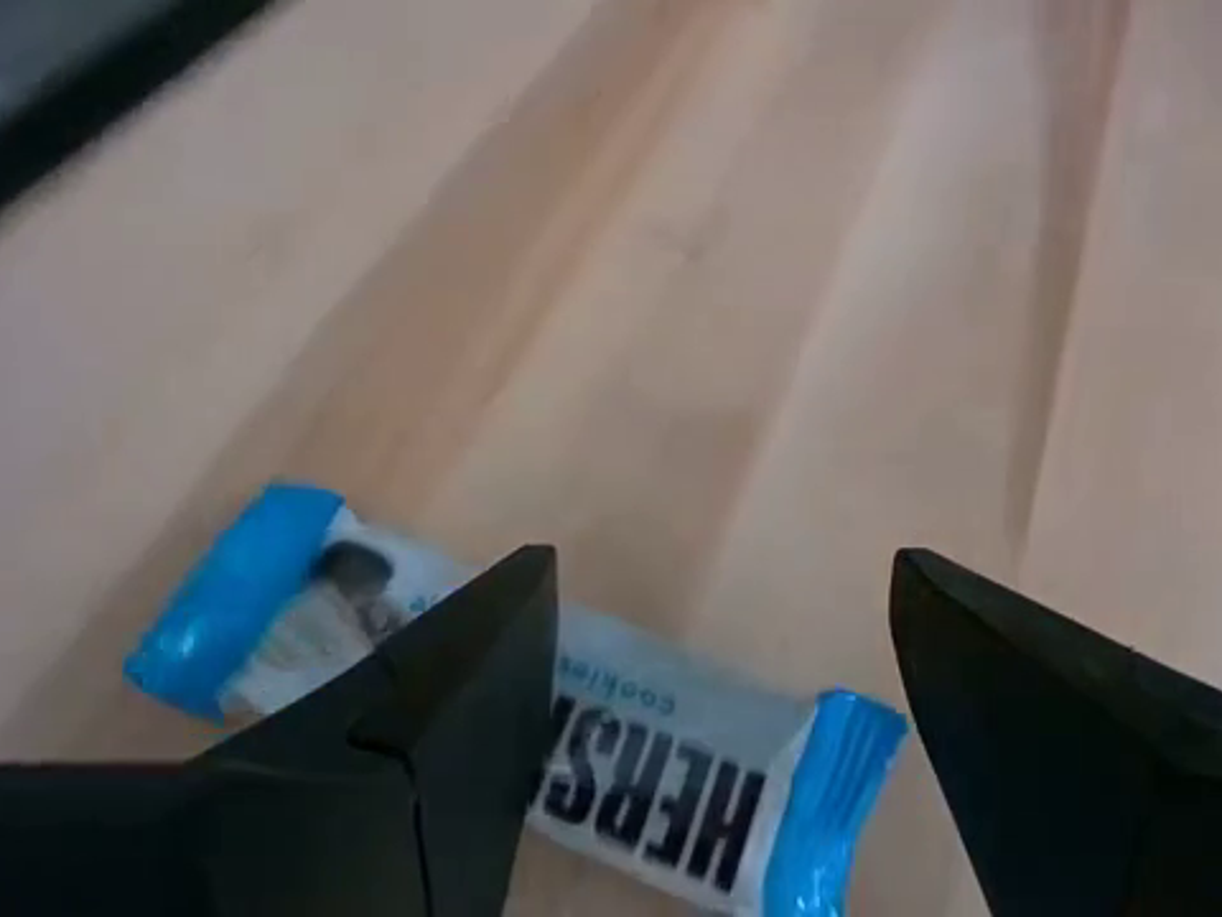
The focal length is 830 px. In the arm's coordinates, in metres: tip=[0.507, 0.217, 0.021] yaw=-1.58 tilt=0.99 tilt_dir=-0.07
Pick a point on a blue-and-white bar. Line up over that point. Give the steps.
Blue-and-white bar: pixel (653, 775)
Going straight down, the gripper lands at: (731, 640)
Gap right in the image: about -0.012 m
Gap up in the image: about -0.022 m
Image right, in the arm's axes = (cos(yaw), sin(yaw)) = (cos(-1.58), sin(-1.58)) = (-0.009, -1.000)
Image up, in the arm's axes = (-sin(yaw), cos(yaw)) = (1.000, -0.009)
Move = gap right * image right + gap up * image up = -0.012 * (-0.009, -1.000) + (-0.022) * (1.000, -0.009) = (-0.022, 0.012) m
New position = tip + move = (0.507, 0.217) + (-0.022, 0.012) = (0.485, 0.229) m
Distance to move = sqrt((-0.022)^2 + 0.012^2) = 0.025 m
Lined up before moving (within 0.02 m)? 0.025 >= 0.02, so no
